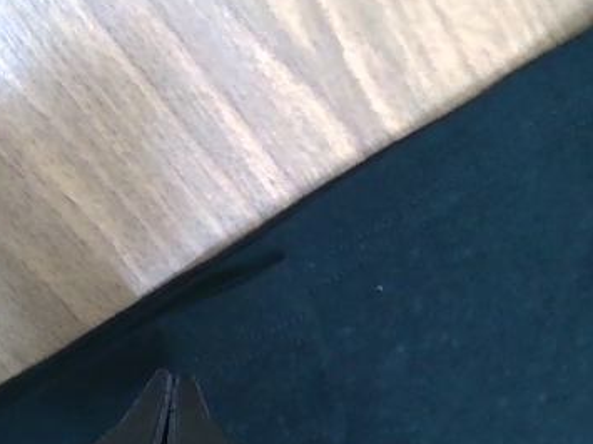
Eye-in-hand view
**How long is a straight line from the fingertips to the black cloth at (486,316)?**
3.7 inches.

